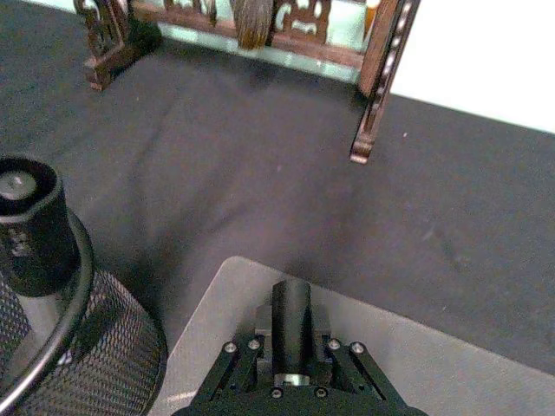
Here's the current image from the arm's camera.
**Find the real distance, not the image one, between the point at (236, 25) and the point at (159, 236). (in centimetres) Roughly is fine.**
16 centimeters

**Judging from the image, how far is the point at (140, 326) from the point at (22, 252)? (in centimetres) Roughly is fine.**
9 centimeters

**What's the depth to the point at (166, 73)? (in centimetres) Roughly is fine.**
34 centimeters

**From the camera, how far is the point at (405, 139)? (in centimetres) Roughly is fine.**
29 centimeters

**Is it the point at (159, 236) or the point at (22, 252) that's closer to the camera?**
The point at (22, 252)

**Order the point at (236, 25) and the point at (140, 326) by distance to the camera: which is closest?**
The point at (140, 326)

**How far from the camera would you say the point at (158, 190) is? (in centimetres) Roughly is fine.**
25 centimeters

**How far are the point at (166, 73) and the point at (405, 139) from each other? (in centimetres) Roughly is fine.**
24 centimeters

